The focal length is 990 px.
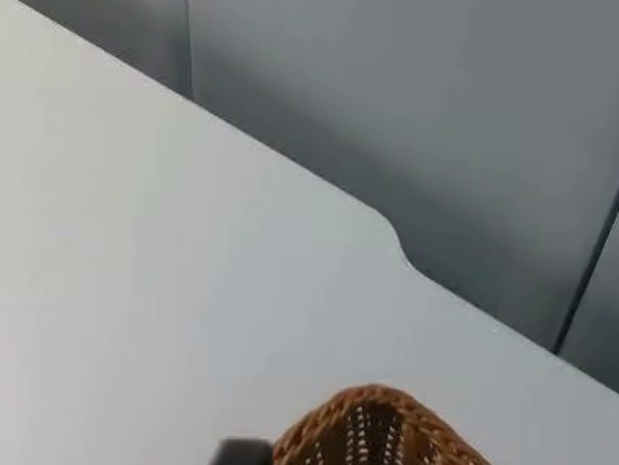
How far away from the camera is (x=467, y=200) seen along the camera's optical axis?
704 mm

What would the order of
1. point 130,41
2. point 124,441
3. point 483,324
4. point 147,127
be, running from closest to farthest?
point 124,441
point 483,324
point 147,127
point 130,41

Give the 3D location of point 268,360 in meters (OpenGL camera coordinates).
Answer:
(-0.026, -0.083, -0.642)

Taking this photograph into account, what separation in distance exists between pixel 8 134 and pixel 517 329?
41.4cm

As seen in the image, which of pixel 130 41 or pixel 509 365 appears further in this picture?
pixel 130 41

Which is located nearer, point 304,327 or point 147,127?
point 304,327

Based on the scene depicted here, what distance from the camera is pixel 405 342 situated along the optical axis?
661 millimetres

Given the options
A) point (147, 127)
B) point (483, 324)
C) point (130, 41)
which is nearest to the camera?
point (483, 324)

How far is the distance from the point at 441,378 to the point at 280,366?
10.5 cm

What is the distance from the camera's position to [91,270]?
67.9 cm

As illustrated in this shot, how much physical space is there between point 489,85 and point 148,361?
278 mm

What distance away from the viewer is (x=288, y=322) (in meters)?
0.664

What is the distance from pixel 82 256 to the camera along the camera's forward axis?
0.687 m

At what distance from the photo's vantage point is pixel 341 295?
683 mm

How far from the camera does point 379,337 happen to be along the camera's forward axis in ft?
2.173

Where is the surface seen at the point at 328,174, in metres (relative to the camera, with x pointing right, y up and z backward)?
(0.016, 0.047, -0.797)

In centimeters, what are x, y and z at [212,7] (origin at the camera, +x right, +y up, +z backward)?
(-7.6, 17.5, -77.2)

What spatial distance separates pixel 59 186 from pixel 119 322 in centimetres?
13.3

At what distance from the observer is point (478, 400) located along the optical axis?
0.637 m

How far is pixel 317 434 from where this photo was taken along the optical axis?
53.2cm

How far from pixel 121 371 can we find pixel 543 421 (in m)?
0.270

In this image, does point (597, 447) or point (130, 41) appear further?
point (130, 41)

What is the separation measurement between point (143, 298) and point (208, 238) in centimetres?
6.9
